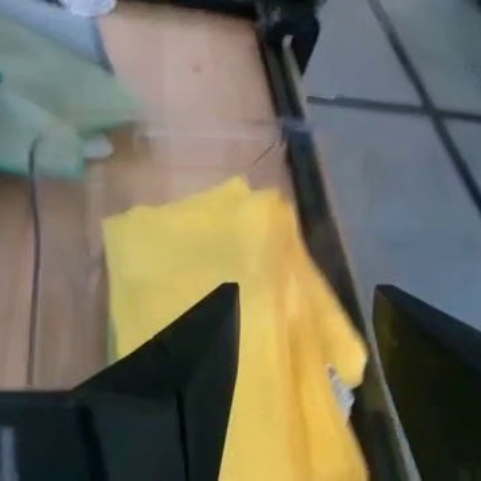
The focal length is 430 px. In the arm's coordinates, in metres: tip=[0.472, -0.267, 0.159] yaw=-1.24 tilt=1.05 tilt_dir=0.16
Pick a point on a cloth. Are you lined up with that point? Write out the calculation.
Cloth: at (193, 245)
Spot straight below the gripper: (188, 452)
Gap right in the image ≈ -0.017 m
Gap up in the image ≈ 0.092 m
Image right, in the arm's axes = (cos(yaw), sin(yaw)) = (cos(-1.24), sin(-1.24)) = (0.325, -0.946)
Image up, in the arm's axes = (-sin(yaw), cos(yaw)) = (0.946, 0.325)
Move = gap right * image right + gap up * image up = -0.017 * (0.325, -0.946) + 0.092 * (0.946, 0.325) = (0.082, 0.046) m
Goal = tip + move = (0.472, -0.267) + (0.082, 0.046) = (0.554, -0.221) m
Distance to move = sqrt(0.082^2 + 0.046^2) = 0.094 m
Lined up (within 0.02 m)? 0.094 >= 0.02, so no
